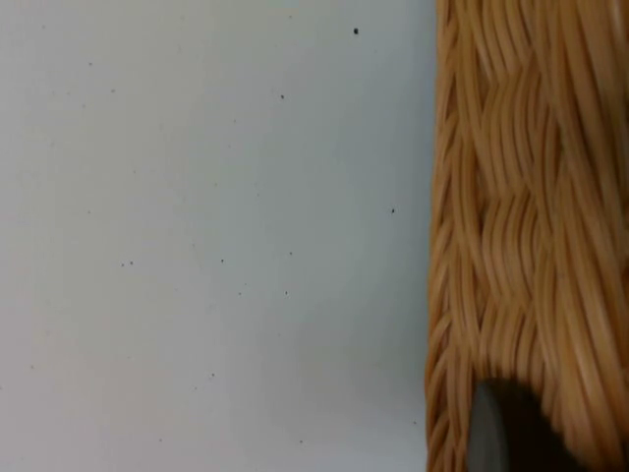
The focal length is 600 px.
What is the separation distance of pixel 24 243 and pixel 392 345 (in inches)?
6.08

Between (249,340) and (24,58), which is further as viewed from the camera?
(249,340)

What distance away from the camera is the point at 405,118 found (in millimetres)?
265

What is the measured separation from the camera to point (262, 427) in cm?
23.1

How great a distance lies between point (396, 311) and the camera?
10.52 inches

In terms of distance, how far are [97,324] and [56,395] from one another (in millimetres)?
25

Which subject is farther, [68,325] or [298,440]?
[298,440]

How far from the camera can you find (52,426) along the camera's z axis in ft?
0.617

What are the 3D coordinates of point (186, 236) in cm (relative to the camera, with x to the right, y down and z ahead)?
(-4.6, -0.4, 21.0)

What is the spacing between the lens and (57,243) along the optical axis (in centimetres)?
18.7

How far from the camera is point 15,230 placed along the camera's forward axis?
0.180 m

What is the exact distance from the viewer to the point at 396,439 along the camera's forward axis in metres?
0.270

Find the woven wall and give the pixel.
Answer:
[521, 226]

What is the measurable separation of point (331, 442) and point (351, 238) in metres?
0.084

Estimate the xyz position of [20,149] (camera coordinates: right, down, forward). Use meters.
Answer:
(-0.088, -0.029, 0.180)

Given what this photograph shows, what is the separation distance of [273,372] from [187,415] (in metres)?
0.036

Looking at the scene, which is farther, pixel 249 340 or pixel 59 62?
pixel 249 340

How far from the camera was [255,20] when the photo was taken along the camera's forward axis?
22.1 cm
